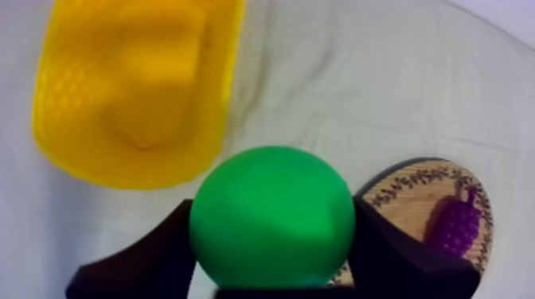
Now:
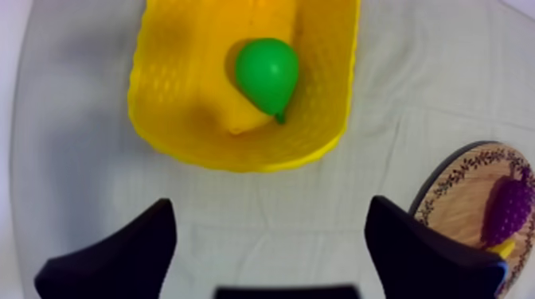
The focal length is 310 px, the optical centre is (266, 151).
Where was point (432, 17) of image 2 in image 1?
[365, 22]
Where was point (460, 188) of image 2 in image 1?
[391, 209]
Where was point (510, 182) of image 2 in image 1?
[455, 203]
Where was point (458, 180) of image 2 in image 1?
[388, 200]
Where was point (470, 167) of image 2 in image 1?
[403, 186]
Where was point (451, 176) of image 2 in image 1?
[378, 195]
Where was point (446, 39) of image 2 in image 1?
[380, 46]
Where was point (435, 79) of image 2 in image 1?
[363, 89]
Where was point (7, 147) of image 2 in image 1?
out of view
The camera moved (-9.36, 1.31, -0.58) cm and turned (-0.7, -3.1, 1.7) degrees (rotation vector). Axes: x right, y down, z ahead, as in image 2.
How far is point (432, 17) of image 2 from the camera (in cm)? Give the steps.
In image 1: (365, 22)
Lens distortion: too large to triangulate
Depth ≈ 36.9 cm
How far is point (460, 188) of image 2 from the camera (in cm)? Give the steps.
In image 1: (391, 209)
Lens distortion: too large to triangulate
Depth ≈ 38.7 cm
